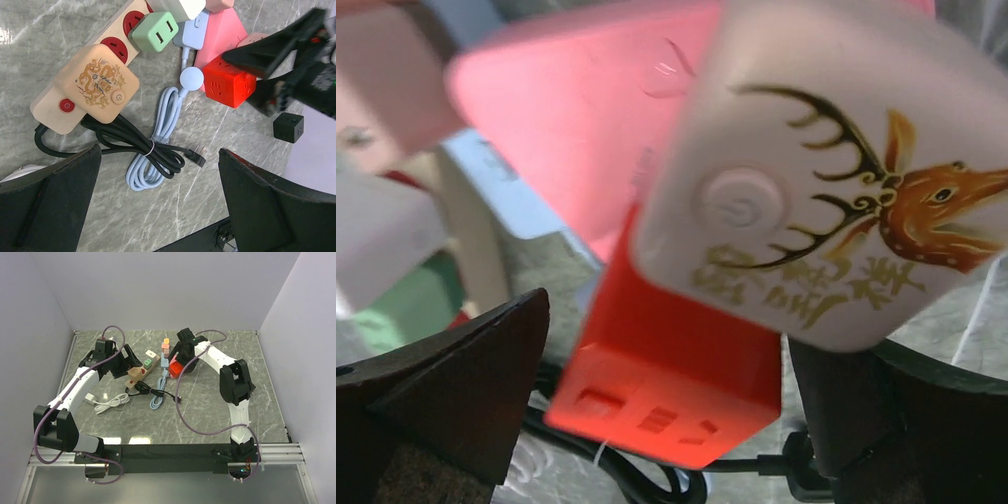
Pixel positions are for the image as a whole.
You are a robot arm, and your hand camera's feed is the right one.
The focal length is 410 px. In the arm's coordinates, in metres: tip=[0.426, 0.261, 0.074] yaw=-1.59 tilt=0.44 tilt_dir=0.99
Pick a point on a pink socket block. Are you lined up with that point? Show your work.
Pink socket block: at (568, 115)
Going straight down, the gripper lands at: (665, 301)
Error right in the picture: about -0.032 m
Error up in the picture: about 0.062 m
Picture right, in the arm's axes = (cos(yaw), sin(yaw)) = (cos(-1.59), sin(-1.59)) = (-0.019, -1.000)
Picture up, in the arm's axes = (-sin(yaw), cos(yaw)) = (1.000, -0.019)
Move = error right * picture right + error up * picture up = -0.032 * (-0.019, -1.000) + 0.062 * (1.000, -0.019) = (0.063, 0.031) m
New position = tip + move = (0.426, 0.261) + (0.063, 0.031) = (0.489, 0.292) m
Distance to move = sqrt(0.063^2 + 0.031^2) = 0.070 m
Lined up (within 0.02 m)? 0.070 >= 0.02, so no
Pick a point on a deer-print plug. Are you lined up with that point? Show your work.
Deer-print plug: at (829, 210)
Going straight down, the gripper lands at: (665, 301)
Error right in the picture: about 0.048 m
Error up in the picture: about 0.070 m
Picture right, in the arm's axes = (cos(yaw), sin(yaw)) = (cos(-1.59), sin(-1.59)) = (-0.019, -1.000)
Picture up, in the arm's axes = (-sin(yaw), cos(yaw)) = (1.000, -0.019)
Move = error right * picture right + error up * picture up = 0.048 * (-0.019, -1.000) + 0.070 * (1.000, -0.019) = (0.069, -0.049) m
New position = tip + move = (0.426, 0.261) + (0.069, -0.049) = (0.495, 0.212) m
Distance to move = sqrt(0.069^2 + (-0.049)^2) = 0.085 m
Lined up (within 0.02 m)? 0.085 >= 0.02, so no
